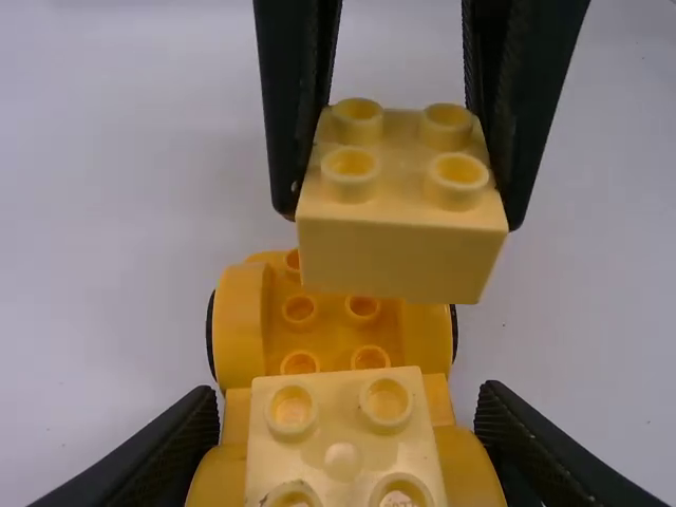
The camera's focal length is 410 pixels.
Question: Relative to the camera, is the surface at column 382, row 370 farther off than the surface at column 495, row 297?
Answer: No

Question: What distance separates the pale yellow brick located at column 341, row 456 from the surface at column 315, row 263? [cm]
Answer: 3.3 centimetres

Question: Given 10 centimetres, is the pale yellow brick located at column 341, row 456 nearer the camera than that?
Answer: Yes

